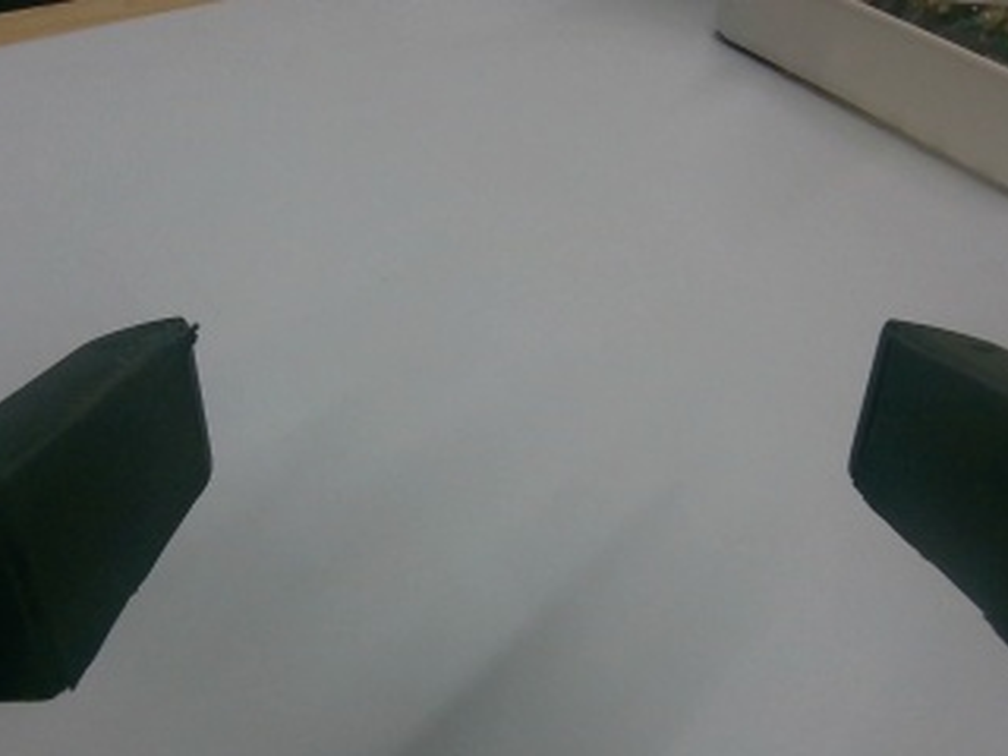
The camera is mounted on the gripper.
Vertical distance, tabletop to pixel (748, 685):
0.0 inches
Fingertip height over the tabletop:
3.4 inches
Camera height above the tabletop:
6.5 inches
